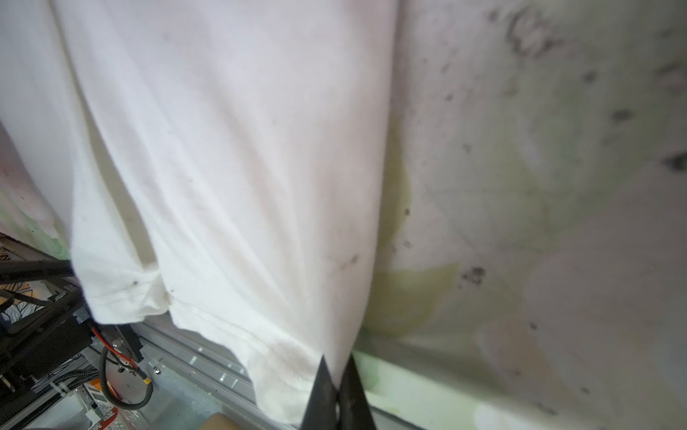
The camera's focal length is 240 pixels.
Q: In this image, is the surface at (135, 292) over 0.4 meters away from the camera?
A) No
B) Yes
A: A
